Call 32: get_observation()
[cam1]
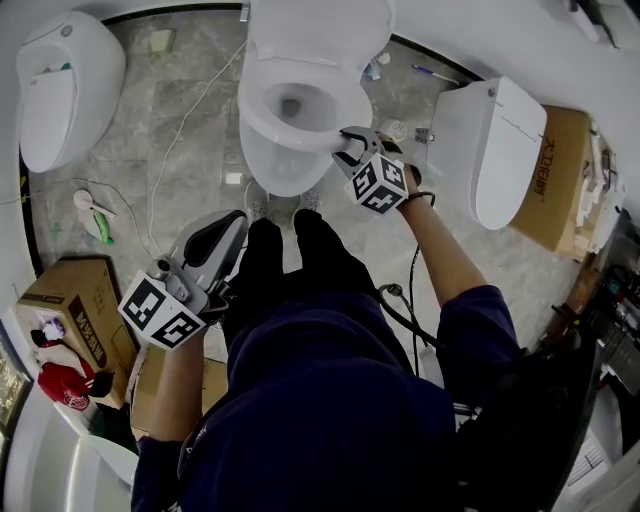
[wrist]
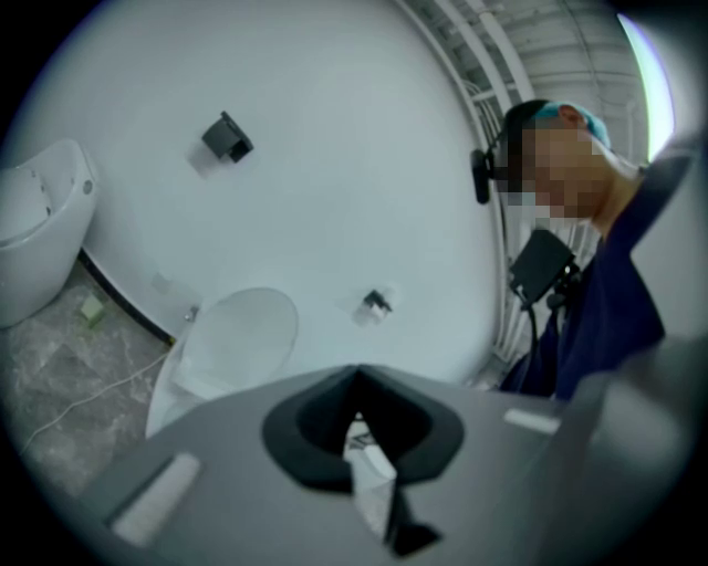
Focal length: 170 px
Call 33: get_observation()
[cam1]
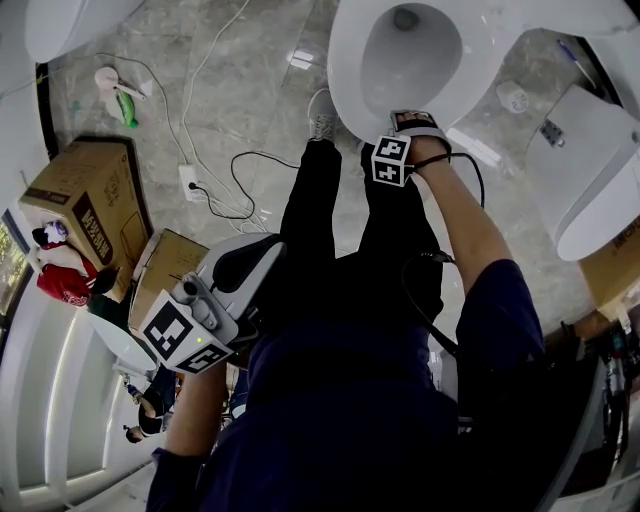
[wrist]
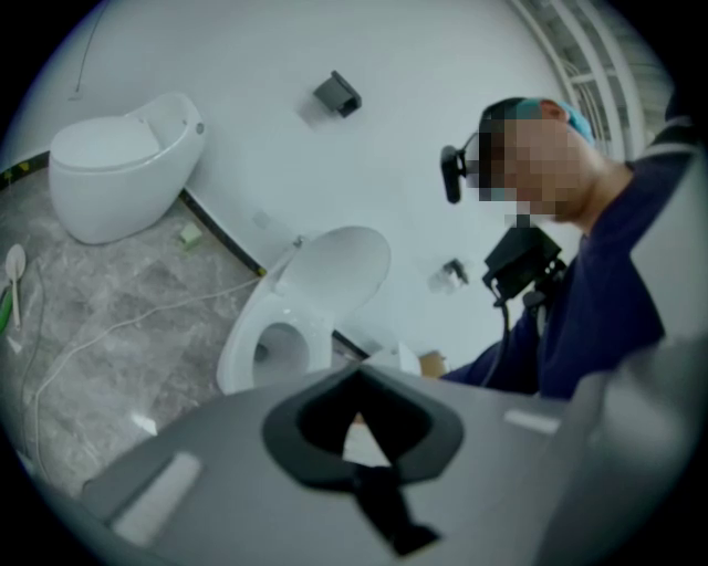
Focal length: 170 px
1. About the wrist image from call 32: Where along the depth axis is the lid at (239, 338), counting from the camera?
Maybe 48.3 cm.
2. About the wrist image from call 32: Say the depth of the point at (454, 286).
Approximately 136.4 cm.
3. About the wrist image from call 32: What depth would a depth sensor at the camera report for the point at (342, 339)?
It's roughly 107.1 cm from the lens.
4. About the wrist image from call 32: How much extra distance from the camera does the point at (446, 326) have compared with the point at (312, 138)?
98.4 cm more distance.
